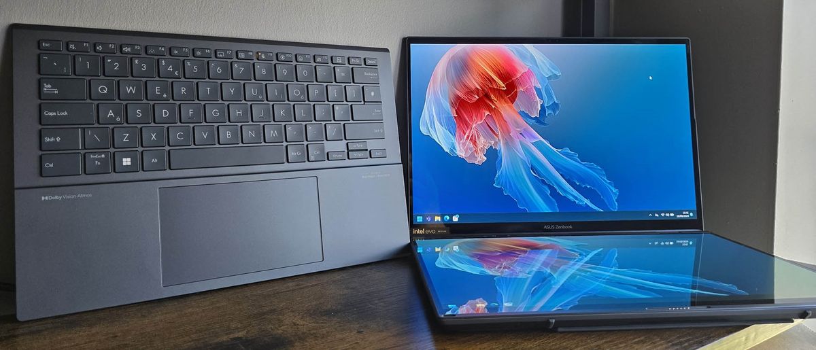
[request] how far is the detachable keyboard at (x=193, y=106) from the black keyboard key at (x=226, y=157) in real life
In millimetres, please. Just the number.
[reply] 46
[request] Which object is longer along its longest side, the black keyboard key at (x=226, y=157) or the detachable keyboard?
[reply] detachable keyboard
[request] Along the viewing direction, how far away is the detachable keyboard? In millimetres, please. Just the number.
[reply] 490
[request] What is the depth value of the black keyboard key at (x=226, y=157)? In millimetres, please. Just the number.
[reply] 494
